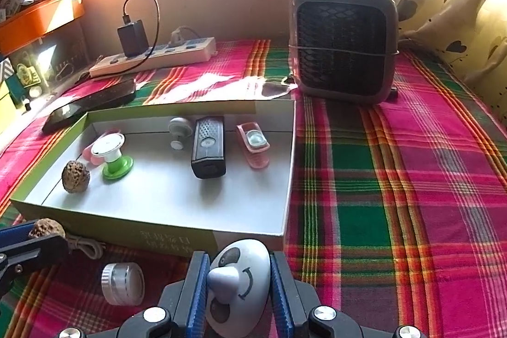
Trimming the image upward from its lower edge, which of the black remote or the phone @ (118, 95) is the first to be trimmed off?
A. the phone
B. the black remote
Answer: B
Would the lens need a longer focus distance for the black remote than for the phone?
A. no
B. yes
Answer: A
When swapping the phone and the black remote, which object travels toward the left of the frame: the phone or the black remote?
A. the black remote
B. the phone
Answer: A
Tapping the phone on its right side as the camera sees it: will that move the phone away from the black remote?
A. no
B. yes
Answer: B
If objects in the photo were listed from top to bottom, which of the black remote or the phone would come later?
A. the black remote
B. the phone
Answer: A
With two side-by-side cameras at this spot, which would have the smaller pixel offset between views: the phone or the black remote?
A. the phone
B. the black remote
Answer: A
